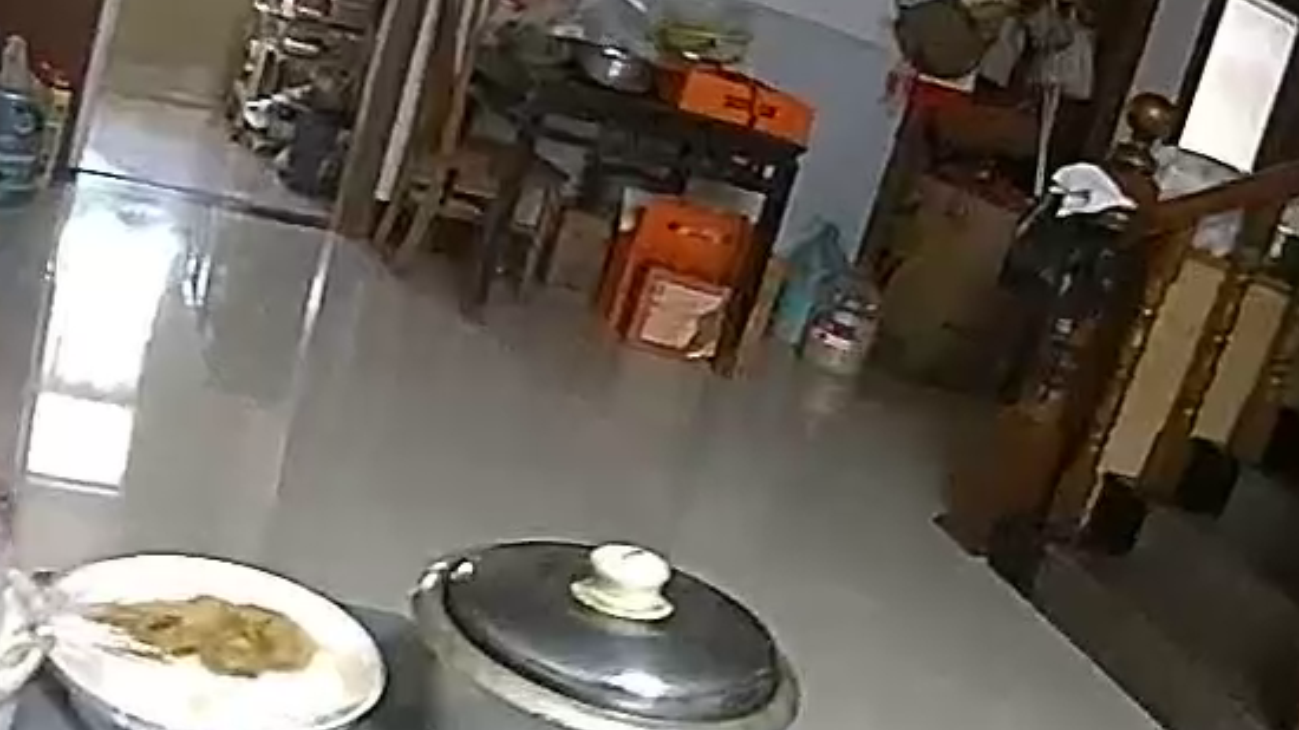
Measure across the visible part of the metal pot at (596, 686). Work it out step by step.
True size ≈ 20.0 cm
Opposite edges: (427, 712), (788, 666)
Size in the image = √((788 − 427)² + (712 − 666)²) = 364 px
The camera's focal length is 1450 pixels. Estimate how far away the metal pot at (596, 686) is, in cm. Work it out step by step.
Depth = focal length × true size ÷ size in the image = 1450 × 20.0 ÷ 364 = 79.7 cm
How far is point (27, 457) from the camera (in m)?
2.502
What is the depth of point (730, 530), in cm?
324.6
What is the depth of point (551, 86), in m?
4.227
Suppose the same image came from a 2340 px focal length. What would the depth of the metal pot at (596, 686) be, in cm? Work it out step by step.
Depth = focal length × true size ÷ size in the image = 2340 × 20.0 ÷ 364 = 128.6 cm
